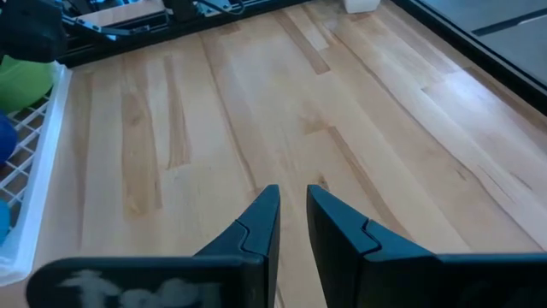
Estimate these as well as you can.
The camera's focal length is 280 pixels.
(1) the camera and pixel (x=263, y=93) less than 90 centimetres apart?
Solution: yep
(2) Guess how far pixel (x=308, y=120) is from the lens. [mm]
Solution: 353 millimetres
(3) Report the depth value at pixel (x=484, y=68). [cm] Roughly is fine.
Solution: 37 centimetres
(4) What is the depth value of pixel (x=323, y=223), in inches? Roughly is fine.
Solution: 3 inches
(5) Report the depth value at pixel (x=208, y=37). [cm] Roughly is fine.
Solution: 49 centimetres
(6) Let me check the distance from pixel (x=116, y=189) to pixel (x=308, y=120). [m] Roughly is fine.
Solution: 0.24 metres
